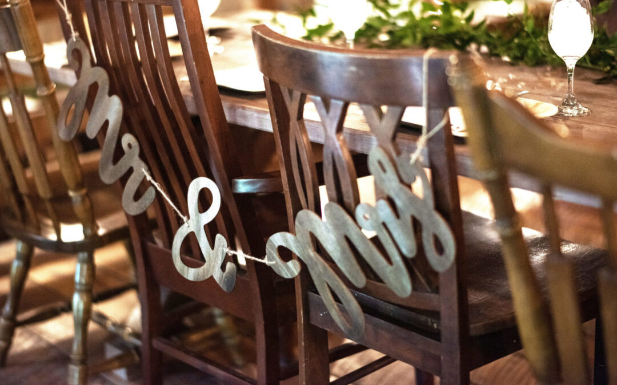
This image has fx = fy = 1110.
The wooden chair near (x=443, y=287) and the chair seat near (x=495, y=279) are 0.36 m apart.
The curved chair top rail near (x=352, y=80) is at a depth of 1.98 m.
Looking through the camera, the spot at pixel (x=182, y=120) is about 2.52 m away.
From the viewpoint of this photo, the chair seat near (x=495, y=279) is 2.40 m away.
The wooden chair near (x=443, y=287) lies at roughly 2.08 m from the camera.
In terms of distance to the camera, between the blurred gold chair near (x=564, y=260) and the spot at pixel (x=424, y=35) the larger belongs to the spot at pixel (x=424, y=35).
